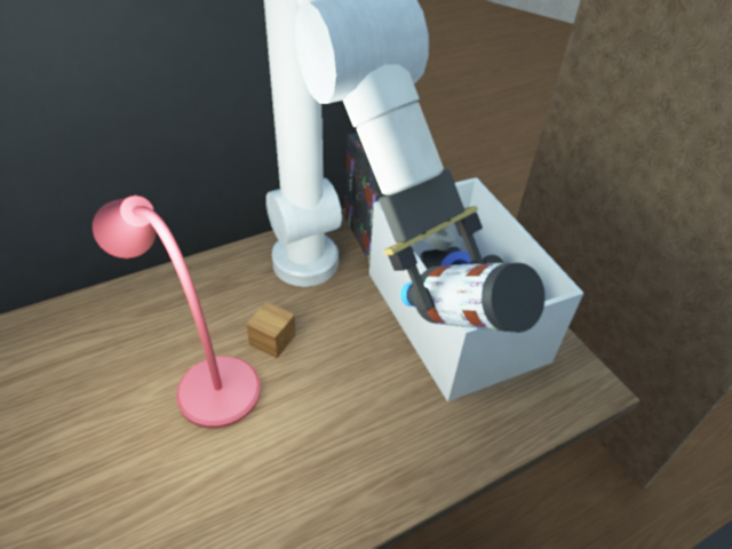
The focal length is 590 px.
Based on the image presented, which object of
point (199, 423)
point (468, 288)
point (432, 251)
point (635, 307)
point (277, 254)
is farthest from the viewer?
point (635, 307)

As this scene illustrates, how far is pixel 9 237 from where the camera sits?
1128 millimetres

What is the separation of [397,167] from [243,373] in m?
0.483

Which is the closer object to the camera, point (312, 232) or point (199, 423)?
point (199, 423)

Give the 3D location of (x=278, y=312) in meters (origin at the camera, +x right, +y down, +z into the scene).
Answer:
(-0.142, 0.062, 0.966)

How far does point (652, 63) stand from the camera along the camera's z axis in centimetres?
111.1

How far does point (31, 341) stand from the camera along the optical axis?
3.189 feet

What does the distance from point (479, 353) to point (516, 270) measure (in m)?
0.332

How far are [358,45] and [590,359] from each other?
0.692m

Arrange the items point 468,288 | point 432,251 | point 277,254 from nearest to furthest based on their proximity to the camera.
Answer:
point 468,288, point 432,251, point 277,254

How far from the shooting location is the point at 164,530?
77.1 centimetres

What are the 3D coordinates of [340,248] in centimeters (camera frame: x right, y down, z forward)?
(-5.0, -5.0, 116.1)

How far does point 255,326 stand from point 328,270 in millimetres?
195

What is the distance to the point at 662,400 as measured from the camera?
4.457 feet

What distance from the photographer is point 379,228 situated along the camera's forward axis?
1.006 m

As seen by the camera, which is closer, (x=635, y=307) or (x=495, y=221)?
(x=495, y=221)

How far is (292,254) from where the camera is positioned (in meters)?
1.069

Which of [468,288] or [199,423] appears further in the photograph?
[199,423]

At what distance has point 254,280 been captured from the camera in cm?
109.0

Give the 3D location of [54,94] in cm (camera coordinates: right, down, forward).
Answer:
(-52.5, -30.3, 100.1)

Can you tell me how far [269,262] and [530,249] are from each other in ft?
1.570

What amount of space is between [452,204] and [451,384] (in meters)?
0.367

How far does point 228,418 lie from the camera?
0.870 metres
